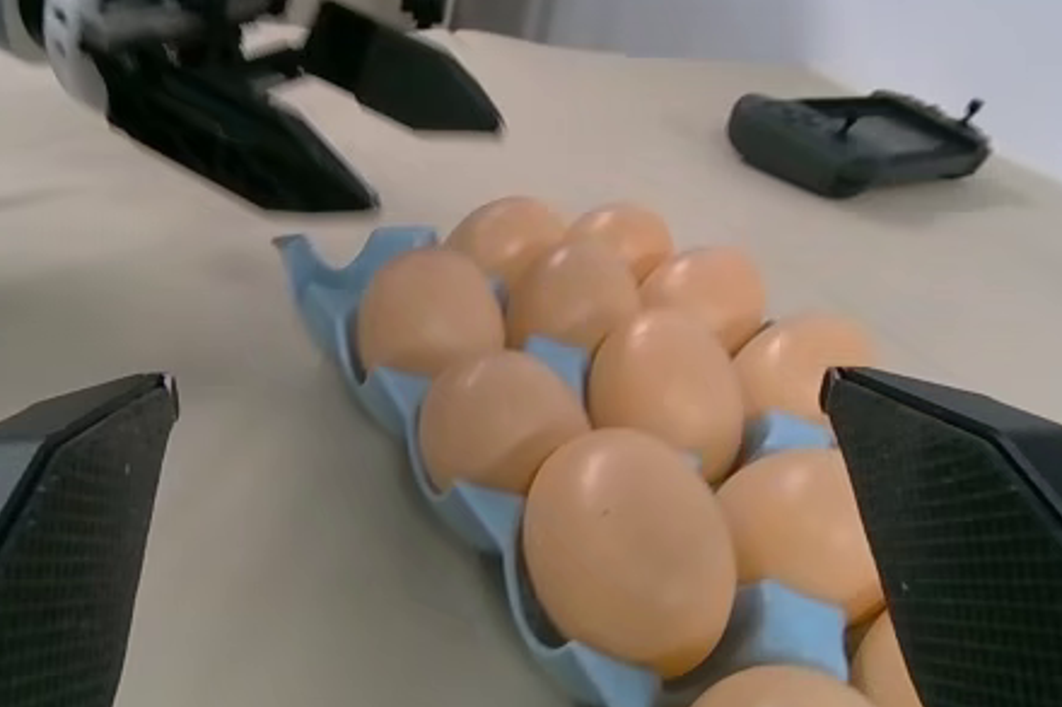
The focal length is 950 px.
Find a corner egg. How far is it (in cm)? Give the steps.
Position in the image: (430, 314)
Edge pixels: (358, 312), (500, 312)
Size in the image = 500 − 358 = 142 px
Physical size ≈ 4.0 cm
Distance from the camera = focal length × physical size / size in the image = 950 × 4.0 / 142 = 26.8 cm
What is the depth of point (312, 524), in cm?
24.3
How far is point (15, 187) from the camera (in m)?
0.379
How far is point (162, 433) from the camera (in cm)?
9.5
